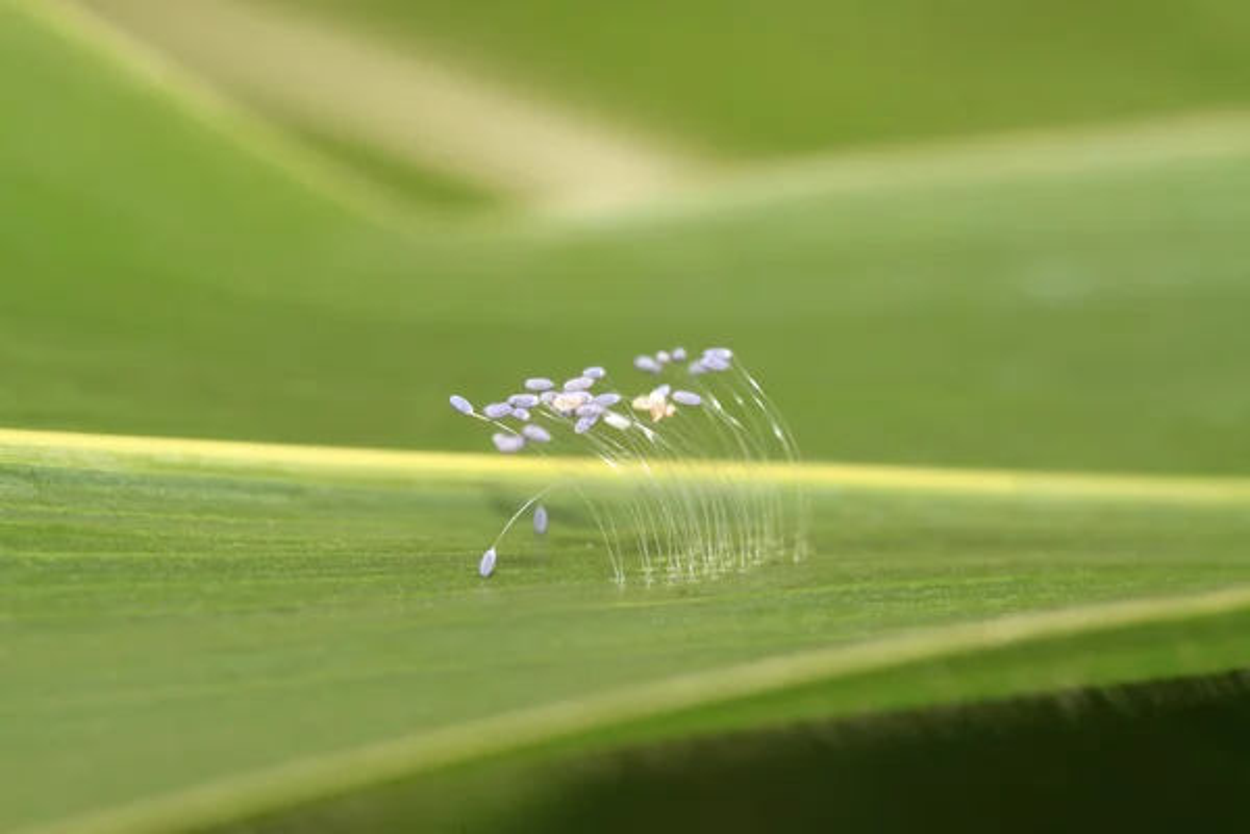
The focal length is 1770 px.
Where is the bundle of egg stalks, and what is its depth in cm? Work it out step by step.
Location: (659, 465)
Edge pixels: (455, 407), (805, 503)
Span in pixels = sqrt((805 - 455)^2 + (503 - 407)^2) = 363 px
True span: about 1.3 cm
Depth = focal length * true span / span in pixels = 1770 * 1.3 / 363 = 6.3 cm
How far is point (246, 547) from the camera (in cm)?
5.7
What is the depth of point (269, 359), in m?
0.070
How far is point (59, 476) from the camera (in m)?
0.059
